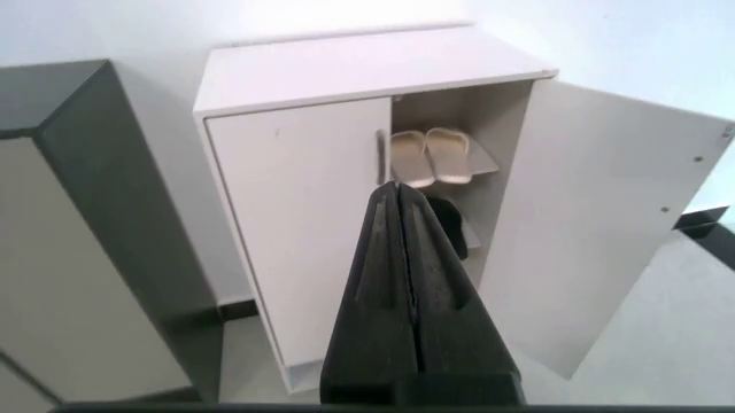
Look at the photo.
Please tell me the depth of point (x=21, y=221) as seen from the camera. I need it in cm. 57.0
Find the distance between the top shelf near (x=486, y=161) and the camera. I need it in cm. 80.8
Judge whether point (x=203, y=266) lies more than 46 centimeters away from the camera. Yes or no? Yes.
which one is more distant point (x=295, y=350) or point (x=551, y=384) point (x=551, y=384)
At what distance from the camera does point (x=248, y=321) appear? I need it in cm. 124.9
